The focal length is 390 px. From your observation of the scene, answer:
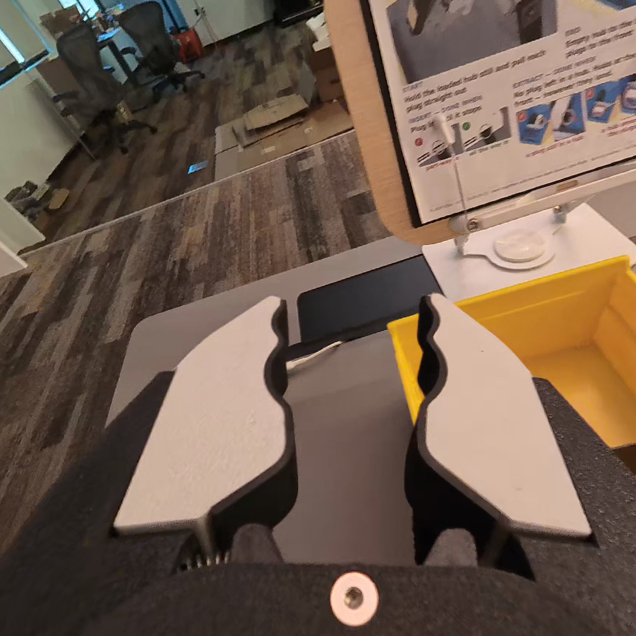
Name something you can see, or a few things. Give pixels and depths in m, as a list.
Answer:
- grey worktop (336, 424): 0.412 m
- yellow bin (608, 313): 0.336 m

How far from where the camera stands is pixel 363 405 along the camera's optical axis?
41.6 cm

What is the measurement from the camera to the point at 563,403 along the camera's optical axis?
0.079 meters

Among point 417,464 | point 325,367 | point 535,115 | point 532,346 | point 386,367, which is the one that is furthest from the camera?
point 325,367

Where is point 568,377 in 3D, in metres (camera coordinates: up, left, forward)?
(-0.059, -0.247, 0.355)

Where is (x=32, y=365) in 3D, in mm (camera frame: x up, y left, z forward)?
(-236, 1365, 2059)

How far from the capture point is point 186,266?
7.209 ft

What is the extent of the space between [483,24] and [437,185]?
11.8 cm

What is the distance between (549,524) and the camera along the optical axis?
0.058 metres

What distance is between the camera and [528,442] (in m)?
0.071

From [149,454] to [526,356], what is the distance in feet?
1.294

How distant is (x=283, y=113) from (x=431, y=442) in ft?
11.351

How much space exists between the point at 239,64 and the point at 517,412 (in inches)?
235.02

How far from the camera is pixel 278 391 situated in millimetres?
105

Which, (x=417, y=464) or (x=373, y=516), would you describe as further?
(x=373, y=516)

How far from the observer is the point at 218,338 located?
107 mm

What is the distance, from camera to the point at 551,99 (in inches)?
12.08

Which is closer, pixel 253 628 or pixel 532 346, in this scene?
pixel 253 628
